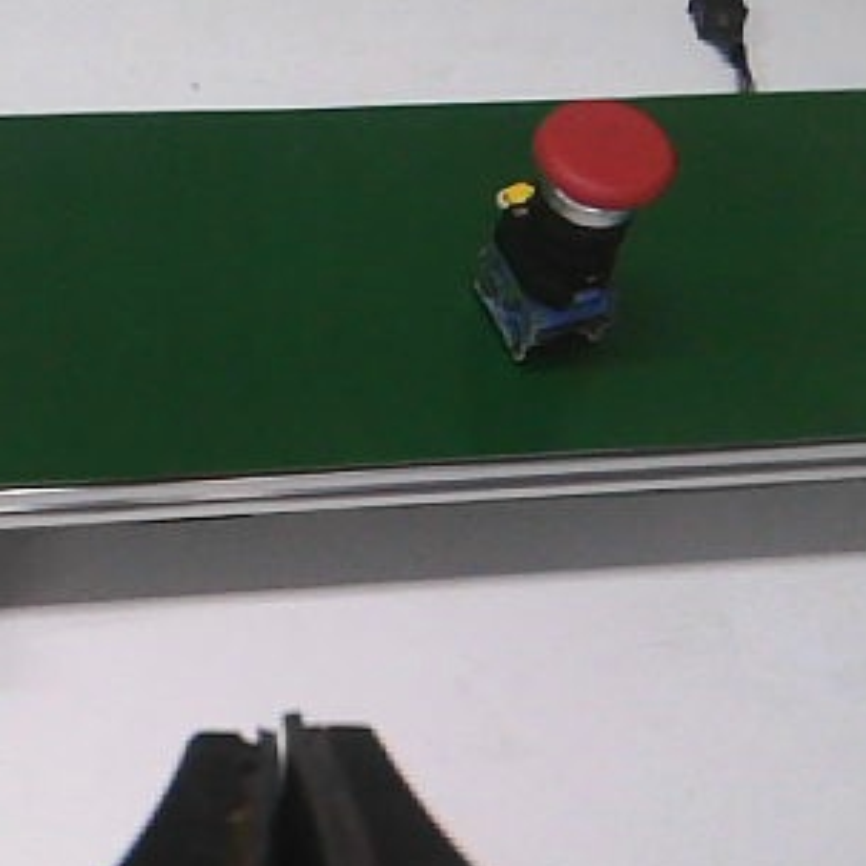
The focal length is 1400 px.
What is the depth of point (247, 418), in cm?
41.0
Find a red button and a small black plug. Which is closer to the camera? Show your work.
Red button: at (604, 155), depth ≈ 37.8 cm
Small black plug: at (718, 12), depth ≈ 60.0 cm
Depths: 37.8 < 60.0
Closer: red button
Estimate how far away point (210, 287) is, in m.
0.435
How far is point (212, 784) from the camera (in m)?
0.108
